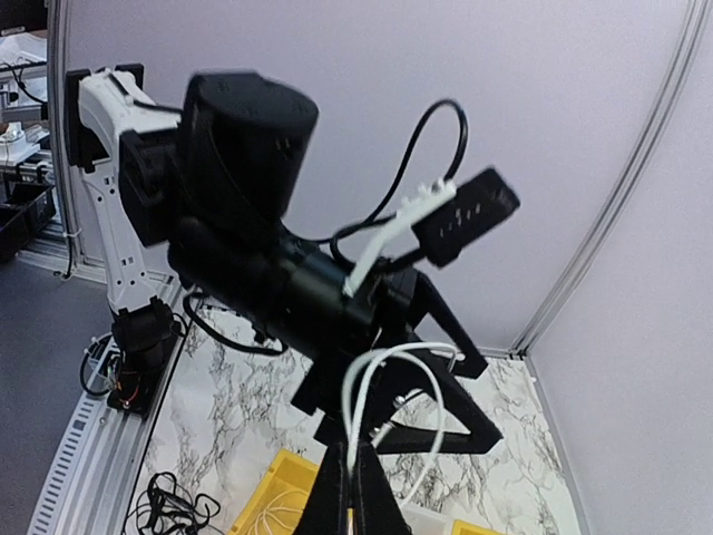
**For this image, determine the depth of pixel (421, 278). Say it as you would aloud.**
Twenty-four centimetres.

**Straight-line distance, pixel (98, 332) to pixel (421, 278)? Say it as you would aloud.**
Fifty-nine centimetres.

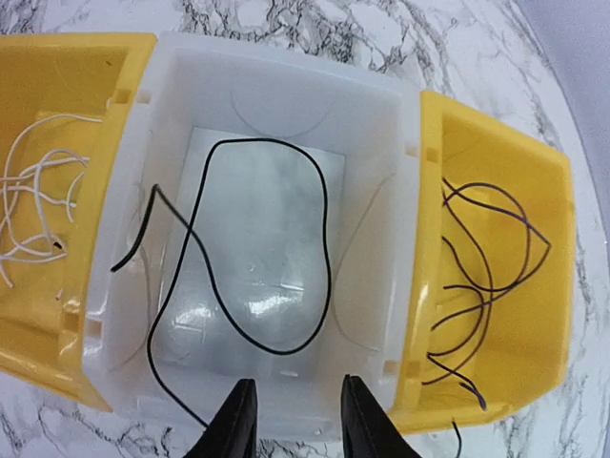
**For this image, determine the depth of pixel (91, 310). Say it as you would aloud.**
Ten centimetres.

**Straight-line distance, pixel (295, 193) to pixel (91, 310)? Say it as you would aloud.**
Thirteen centimetres.

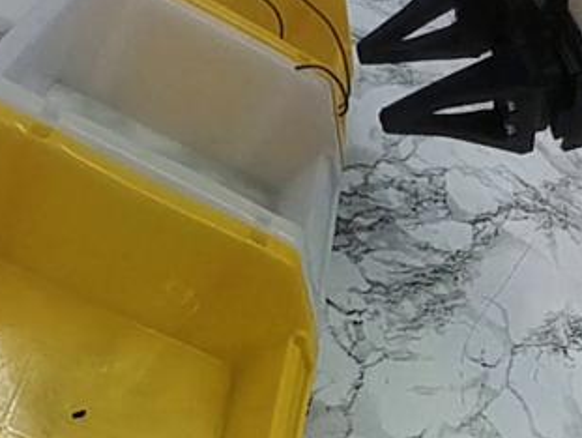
**For this image, determine the depth of pixel (96, 287). Say it as you would aloud.**
Twenty-six centimetres.

**Straight-line distance, pixel (519, 350) to pixel (96, 287)? Say it as you would aloud.**
Thirty centimetres.

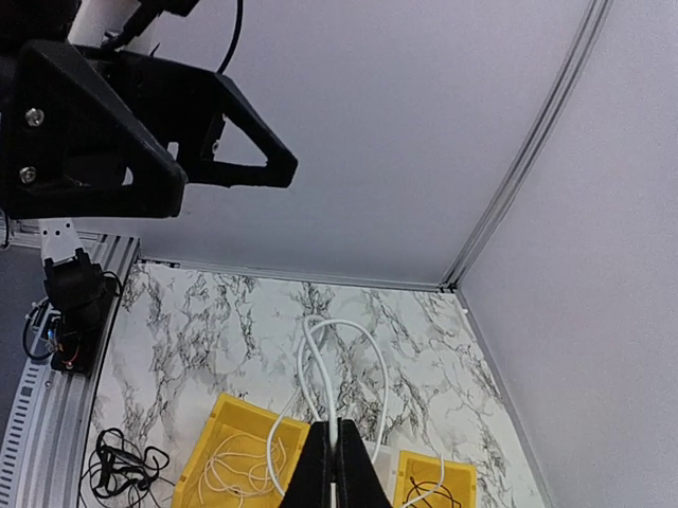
**For this image, determine the depth of pixel (576, 38). Say it as you would aloud.**
Fifty-one centimetres.

**Straight-line distance, pixel (186, 168) to pixel (247, 41)? Say it as you would aloud.**
Thirty-nine centimetres.

